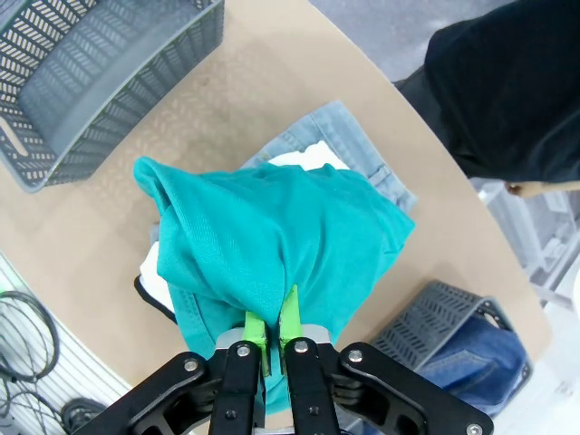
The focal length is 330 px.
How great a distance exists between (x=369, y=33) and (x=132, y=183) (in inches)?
52.68

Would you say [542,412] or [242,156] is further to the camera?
[542,412]

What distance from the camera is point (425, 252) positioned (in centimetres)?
46.3

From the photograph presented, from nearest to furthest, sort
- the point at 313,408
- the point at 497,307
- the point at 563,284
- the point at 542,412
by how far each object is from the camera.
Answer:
the point at 313,408, the point at 497,307, the point at 542,412, the point at 563,284

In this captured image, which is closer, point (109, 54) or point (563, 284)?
point (109, 54)

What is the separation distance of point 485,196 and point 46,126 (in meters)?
1.594

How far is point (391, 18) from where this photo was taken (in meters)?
1.297

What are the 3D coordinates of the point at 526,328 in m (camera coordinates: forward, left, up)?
(0.516, -0.474, -0.207)

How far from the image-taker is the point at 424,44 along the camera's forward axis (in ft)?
4.364

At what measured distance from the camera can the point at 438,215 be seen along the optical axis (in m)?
0.459

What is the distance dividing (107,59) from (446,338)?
57.0cm

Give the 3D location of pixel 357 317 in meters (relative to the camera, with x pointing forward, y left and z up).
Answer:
(0.462, -0.099, -0.135)

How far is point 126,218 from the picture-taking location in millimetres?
406

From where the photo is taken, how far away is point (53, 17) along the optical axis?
0.985ft

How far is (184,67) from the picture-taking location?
36.5cm

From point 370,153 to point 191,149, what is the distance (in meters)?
0.224

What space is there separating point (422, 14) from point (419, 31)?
110mm

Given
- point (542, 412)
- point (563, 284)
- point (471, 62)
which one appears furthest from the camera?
point (563, 284)

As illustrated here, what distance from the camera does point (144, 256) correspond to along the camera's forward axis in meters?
0.415

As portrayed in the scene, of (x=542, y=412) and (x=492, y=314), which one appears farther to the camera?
(x=542, y=412)

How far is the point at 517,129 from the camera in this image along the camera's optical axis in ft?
1.374

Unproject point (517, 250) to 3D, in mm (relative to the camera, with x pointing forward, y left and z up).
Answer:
(1447, -1202, -135)

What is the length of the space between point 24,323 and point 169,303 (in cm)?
48.8
